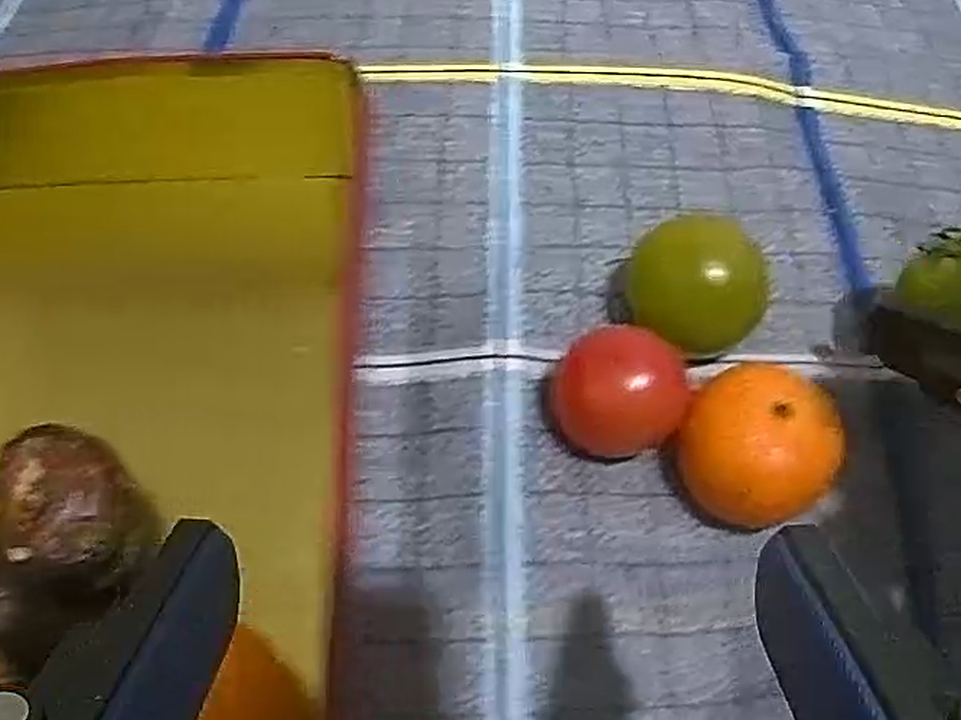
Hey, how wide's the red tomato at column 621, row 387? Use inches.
1.2 inches
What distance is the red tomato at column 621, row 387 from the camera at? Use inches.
7.6 inches
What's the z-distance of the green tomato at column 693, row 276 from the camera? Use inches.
8.1 inches
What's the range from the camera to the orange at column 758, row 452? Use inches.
7.2 inches
